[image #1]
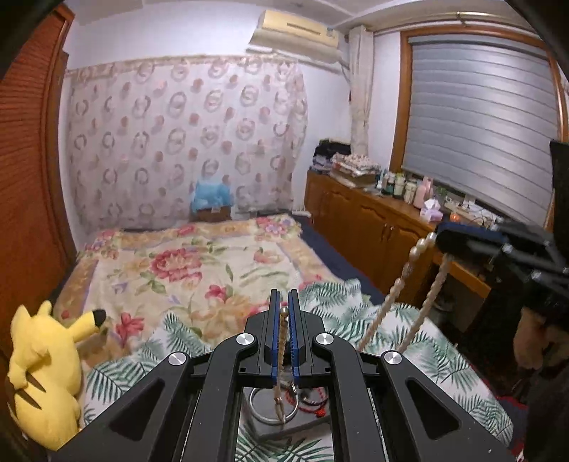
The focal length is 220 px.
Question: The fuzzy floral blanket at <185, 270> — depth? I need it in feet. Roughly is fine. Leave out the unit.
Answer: 3

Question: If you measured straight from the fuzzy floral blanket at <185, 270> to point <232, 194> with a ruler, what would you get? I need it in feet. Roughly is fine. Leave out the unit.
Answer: 4

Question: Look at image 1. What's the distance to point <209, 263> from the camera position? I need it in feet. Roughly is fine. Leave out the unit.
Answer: 3

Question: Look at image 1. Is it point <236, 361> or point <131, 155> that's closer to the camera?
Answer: point <236, 361>

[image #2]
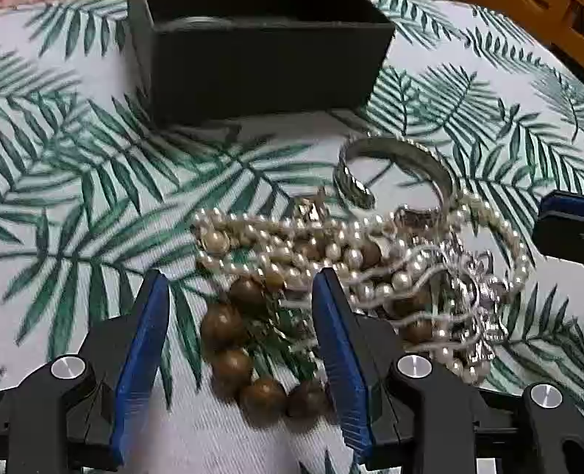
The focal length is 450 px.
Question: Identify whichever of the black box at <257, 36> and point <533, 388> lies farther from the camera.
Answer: black box at <257, 36>

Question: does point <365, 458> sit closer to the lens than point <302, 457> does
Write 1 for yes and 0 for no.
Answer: 1

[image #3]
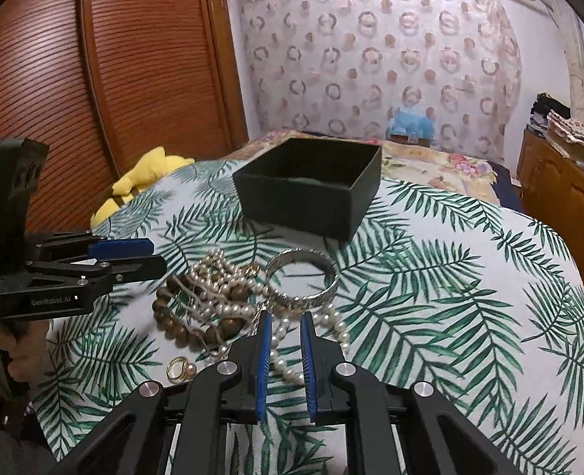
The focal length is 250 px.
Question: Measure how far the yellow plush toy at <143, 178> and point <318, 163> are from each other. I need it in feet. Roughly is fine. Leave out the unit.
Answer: 2

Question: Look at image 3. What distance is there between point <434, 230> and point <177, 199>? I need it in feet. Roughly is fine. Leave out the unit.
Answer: 1

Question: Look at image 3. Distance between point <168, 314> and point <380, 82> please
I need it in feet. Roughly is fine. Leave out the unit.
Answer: 7

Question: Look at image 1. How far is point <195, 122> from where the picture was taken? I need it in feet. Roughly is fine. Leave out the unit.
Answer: 5

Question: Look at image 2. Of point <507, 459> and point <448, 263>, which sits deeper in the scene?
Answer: point <448, 263>

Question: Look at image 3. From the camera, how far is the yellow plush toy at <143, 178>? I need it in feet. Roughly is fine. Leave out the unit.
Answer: 2

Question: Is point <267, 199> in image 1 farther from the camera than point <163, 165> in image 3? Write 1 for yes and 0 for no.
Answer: 1

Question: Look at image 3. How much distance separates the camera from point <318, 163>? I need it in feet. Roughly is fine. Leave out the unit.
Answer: 1

